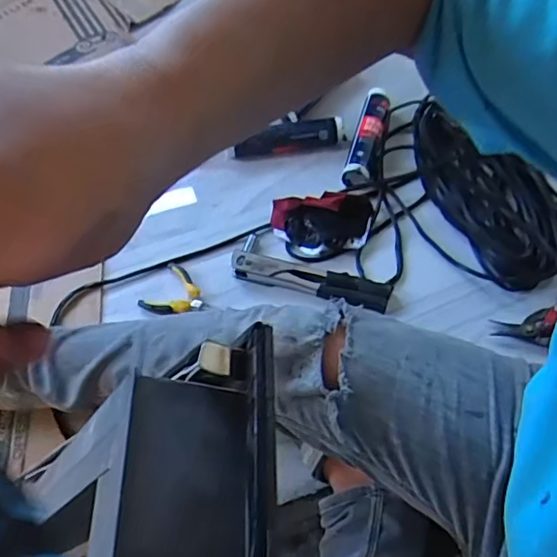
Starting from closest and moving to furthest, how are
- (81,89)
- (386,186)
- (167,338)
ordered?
(81,89)
(167,338)
(386,186)

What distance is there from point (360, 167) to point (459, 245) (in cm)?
20.2

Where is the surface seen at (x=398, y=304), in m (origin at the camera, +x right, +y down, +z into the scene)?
(0.177, 0.039, 0.803)

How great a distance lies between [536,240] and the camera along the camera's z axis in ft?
2.641

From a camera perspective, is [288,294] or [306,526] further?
[288,294]

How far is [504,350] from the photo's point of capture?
2.499 ft

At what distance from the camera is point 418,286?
817mm

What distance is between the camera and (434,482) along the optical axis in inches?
20.68

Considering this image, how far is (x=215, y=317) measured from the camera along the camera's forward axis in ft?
1.958

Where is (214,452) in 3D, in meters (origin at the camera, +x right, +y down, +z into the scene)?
(-0.025, 0.067, 0.208)

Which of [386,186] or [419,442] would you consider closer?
[419,442]

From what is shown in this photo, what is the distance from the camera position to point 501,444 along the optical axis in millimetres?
507

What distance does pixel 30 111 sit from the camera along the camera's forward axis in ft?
0.376

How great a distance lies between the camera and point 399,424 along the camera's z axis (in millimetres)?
516

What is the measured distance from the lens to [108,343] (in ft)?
2.101

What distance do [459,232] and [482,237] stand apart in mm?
34

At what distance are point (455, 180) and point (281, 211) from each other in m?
0.297

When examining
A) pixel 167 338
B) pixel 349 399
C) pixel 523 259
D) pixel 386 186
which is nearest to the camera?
pixel 349 399

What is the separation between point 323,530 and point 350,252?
406 millimetres

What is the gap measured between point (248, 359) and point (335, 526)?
44.3 cm

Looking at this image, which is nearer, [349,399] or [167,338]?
[349,399]

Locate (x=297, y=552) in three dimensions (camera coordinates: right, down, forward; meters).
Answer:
(0.022, 0.316, 0.626)

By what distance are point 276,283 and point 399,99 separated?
41.3 centimetres
